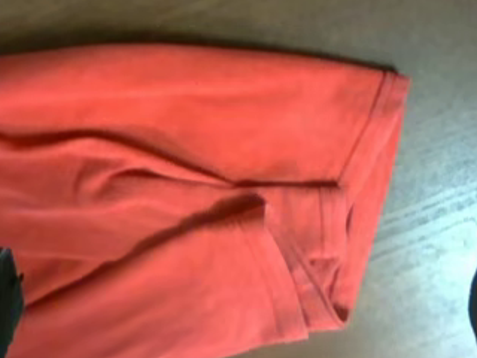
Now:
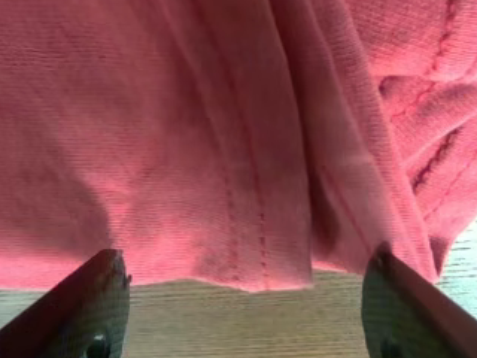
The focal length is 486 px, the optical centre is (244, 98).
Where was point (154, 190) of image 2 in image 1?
[251, 308]
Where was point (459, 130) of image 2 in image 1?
[339, 268]
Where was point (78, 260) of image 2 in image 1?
[225, 344]
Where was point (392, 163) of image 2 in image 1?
[322, 282]
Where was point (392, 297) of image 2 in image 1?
on the gripper
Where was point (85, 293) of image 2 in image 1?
on the gripper
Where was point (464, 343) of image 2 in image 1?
on the gripper
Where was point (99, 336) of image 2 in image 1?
on the gripper
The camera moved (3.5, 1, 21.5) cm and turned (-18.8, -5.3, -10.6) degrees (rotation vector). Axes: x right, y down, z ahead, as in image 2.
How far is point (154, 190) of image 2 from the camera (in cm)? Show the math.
Same point in image 1: (251, 308)
Lens distortion: small
Without the rotation = (251, 308) rotated by (18.8, 5.3, 10.6) degrees = (272, 140)
Shift in x = 272 − 154 = 118 px
Pixels from centre = 272 − 244 = 28 px
Depth = (focal length × move right − pixels from centre × move ahead) / shift = (486 × 3.5 − 28 × 21.5) / 118 = (1701 − 602) / 118 = 1099 / 118 = 9.3 cm
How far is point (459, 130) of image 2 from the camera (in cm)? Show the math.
Same point in image 1: (339, 268)
Lens distortion: small
Without the rotation = (339, 268) rotated by (18.8, 5.3, 10.6) degrees = (362, 122)
Shift in x = 362 − 459 = -97 px
Pixels from centre = 362 − 244 = 118 px
Depth = (focal length × move right − pixels from centre × move ahead) / shift = (486 × 3.5 − 118 × 21.5) / (-97) = (1701 − 2537) / (-97) = -836 / (-97) = 8.6 cm
